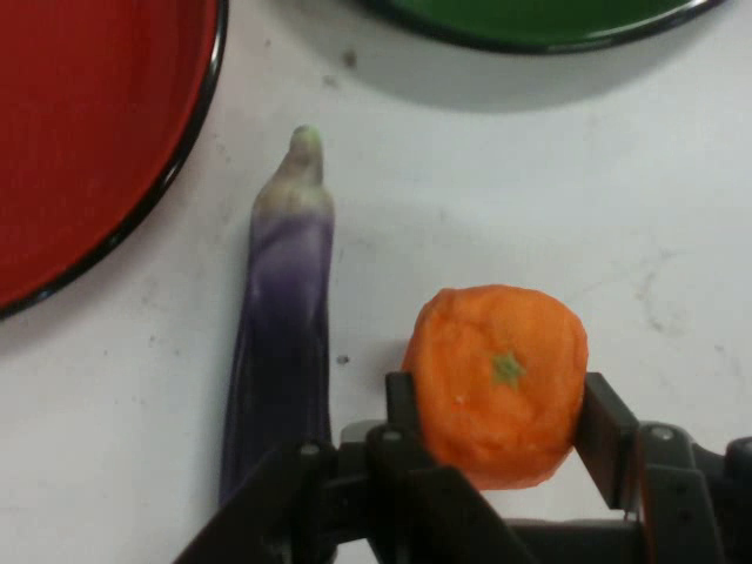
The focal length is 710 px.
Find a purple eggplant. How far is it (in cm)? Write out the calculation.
Position in the image: (282, 340)
Edge pixels: (240, 313), (328, 319)
Apparent size = sqrt((328 - 240)**2 + (319 - 313)**2) = 88 px
Actual size ~ 3.0 cm
Distance = focal length * actual size / apparent size = 710 * 3.0 / 88 = 24.2 cm
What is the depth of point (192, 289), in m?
0.272
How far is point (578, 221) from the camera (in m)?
0.267
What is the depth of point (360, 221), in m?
0.272
